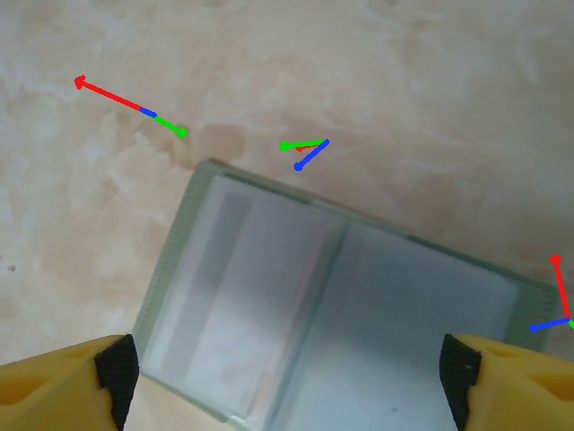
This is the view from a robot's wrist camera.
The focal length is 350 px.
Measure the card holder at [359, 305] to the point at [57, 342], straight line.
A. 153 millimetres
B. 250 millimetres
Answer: A.
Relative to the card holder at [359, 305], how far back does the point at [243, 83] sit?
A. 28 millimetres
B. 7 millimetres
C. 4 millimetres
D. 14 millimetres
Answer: A.
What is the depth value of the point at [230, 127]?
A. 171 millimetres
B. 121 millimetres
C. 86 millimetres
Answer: A.
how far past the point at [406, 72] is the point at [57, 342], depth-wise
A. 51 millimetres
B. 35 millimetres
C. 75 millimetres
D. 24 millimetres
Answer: D.
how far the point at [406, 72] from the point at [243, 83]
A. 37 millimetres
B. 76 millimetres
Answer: B.
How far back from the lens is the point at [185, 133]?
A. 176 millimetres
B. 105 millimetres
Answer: A.
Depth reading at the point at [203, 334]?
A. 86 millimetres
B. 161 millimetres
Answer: B.
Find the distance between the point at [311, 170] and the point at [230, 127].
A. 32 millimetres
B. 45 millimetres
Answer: B.
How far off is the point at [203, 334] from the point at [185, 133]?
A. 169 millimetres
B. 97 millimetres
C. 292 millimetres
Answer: B.
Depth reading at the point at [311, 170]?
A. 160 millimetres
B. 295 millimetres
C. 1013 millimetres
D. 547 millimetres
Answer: A.
